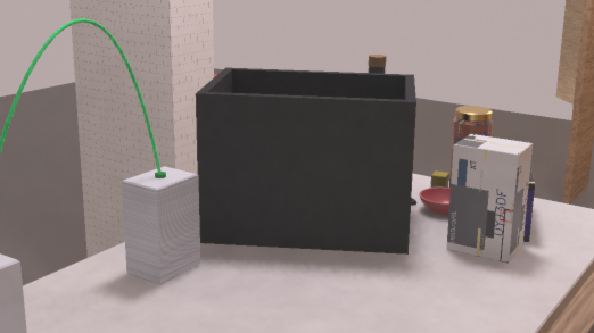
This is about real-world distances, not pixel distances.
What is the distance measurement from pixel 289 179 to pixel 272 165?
3.0 centimetres

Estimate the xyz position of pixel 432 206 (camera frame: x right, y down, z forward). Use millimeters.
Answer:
(215, 63, 1281)

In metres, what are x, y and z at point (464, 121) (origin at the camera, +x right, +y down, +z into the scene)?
(0.281, -0.076, 1.353)

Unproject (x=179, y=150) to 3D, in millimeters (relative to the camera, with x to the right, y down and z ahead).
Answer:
(-355, -48, 2475)

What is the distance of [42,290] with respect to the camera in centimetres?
103.2

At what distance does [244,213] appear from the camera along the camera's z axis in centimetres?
115.8

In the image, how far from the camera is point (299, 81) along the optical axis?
50.51 inches

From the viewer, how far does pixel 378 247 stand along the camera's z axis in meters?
1.149

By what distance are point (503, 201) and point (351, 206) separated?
20.9 cm

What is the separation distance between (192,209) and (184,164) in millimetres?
1451

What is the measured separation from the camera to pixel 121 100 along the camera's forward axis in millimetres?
2535

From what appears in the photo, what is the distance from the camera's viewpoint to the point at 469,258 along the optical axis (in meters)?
1.134

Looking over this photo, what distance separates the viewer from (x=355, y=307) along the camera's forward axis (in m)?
0.991

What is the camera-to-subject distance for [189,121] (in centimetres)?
249.0

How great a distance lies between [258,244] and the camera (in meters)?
1.170

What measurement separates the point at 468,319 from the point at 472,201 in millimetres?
214
